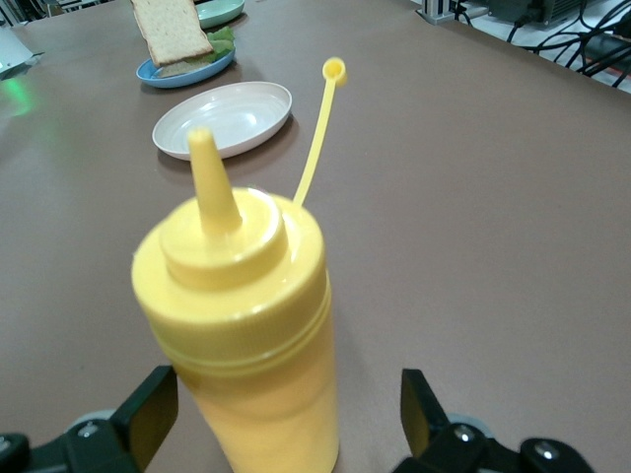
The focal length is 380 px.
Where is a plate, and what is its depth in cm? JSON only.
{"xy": [244, 113], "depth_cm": 55.7}
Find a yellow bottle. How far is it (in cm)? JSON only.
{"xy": [231, 276], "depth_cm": 10.9}
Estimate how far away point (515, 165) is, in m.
0.382
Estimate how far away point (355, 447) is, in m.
0.224
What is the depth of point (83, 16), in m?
1.395
